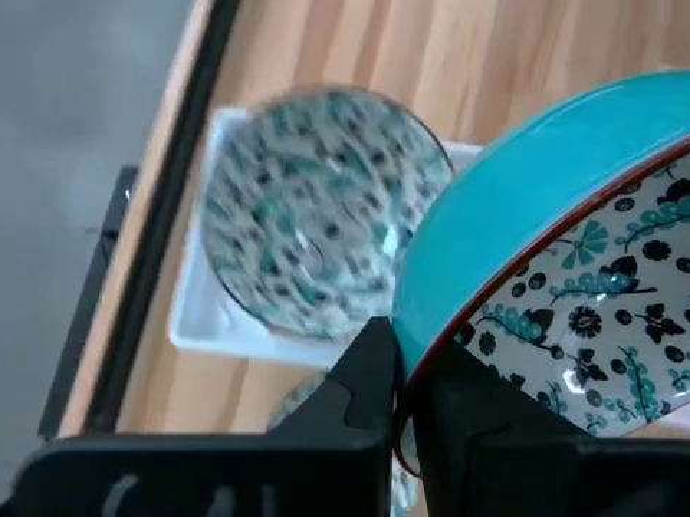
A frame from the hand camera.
Locate a patterned mini bowl with one point. It may not be in the frame, in which case answer 'missing'.
[319, 216]
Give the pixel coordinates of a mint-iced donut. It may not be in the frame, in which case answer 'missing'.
missing
